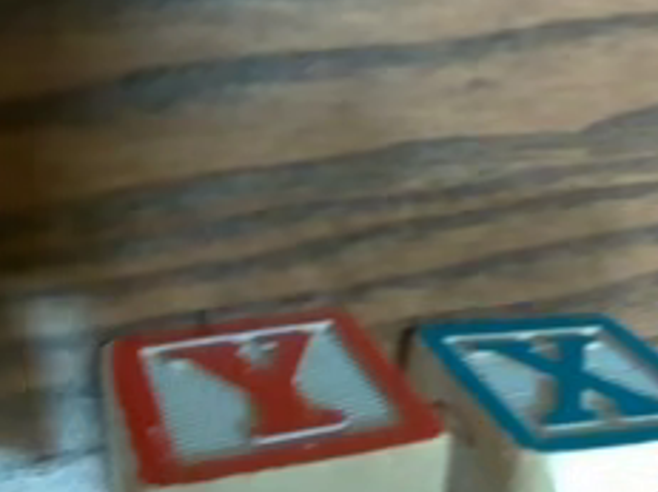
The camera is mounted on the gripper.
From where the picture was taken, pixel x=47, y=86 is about 3.7 inches away.
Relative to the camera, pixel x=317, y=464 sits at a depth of 3.3 inches.
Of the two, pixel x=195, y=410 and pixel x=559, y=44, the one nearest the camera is pixel x=195, y=410.
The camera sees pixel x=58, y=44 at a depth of 3.6 inches.
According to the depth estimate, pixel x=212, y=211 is 4.1 inches from the camera.
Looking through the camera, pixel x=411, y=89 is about 4.2 inches away.
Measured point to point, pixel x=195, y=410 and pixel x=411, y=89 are 1.7 inches apart.
